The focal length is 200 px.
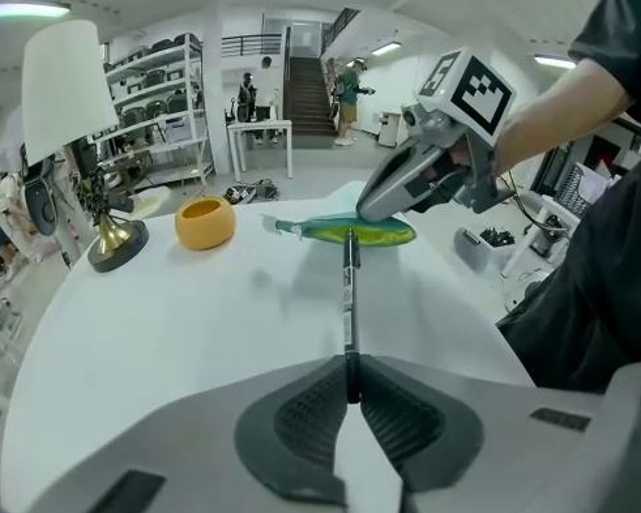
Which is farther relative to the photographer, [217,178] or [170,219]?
[217,178]

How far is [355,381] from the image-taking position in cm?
9.7

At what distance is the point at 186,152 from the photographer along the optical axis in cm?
237.9

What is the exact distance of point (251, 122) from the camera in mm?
2416

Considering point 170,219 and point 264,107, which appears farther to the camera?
point 264,107

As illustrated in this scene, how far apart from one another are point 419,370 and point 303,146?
3719 millimetres

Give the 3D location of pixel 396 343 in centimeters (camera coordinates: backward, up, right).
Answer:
(-18.2, -9.1, 7.6)

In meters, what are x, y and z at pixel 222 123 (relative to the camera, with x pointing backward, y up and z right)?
(-2.384, 1.861, -1.417)

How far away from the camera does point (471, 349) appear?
0.17 m

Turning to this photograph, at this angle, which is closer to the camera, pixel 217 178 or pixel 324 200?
pixel 324 200

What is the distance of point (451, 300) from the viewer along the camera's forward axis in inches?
8.68

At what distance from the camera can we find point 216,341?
0.19 meters

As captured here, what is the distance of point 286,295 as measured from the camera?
23.3 centimetres

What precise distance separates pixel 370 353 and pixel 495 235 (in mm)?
2039

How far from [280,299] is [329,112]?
198.16 inches

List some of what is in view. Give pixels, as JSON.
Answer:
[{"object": "pen", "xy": [349, 289]}, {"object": "pouch", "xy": [354, 233]}]

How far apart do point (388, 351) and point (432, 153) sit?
7.74 inches

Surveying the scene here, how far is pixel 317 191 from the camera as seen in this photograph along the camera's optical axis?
2318 millimetres
